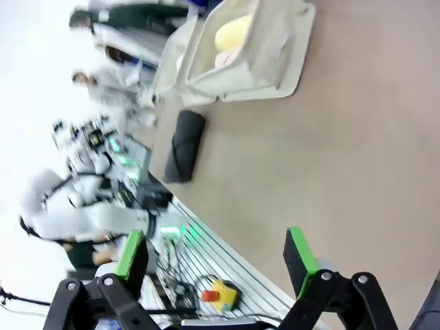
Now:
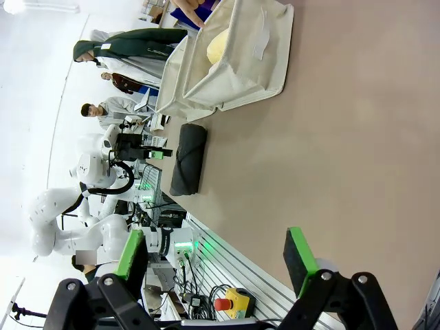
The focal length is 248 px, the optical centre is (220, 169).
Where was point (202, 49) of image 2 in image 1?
[210, 35]
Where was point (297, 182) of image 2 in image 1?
[302, 190]
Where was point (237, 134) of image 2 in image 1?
[239, 128]
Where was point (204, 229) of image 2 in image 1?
[192, 217]
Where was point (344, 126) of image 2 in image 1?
[357, 142]
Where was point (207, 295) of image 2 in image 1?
[192, 283]
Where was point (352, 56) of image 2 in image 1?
[374, 73]
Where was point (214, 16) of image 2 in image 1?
[227, 4]
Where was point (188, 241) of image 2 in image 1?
[174, 227]
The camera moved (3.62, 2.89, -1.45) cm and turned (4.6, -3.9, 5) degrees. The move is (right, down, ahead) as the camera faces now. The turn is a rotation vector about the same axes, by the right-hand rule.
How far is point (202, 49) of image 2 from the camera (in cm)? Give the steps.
Same point in image 1: (210, 35)
Lens distortion: too large to triangulate
Depth ≈ 64.2 cm
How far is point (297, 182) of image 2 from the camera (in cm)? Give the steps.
Same point in image 1: (302, 190)
Lens distortion: small
With the camera's turn undone = (302, 190) rotated by (-4.6, 3.9, -5) degrees = (325, 203)
Disparity in x = 325 - 297 = 28 px
Pixels from centre = 325 - 220 = 105 px
Depth = (focal length · move right - pixels from centre · move ahead) / disparity = (248 · 3.62 - 105 · (-1.45)) / 28 = (897.76 - (-152.25)) / 28 = 1050.01 / 28 = 37.5 cm
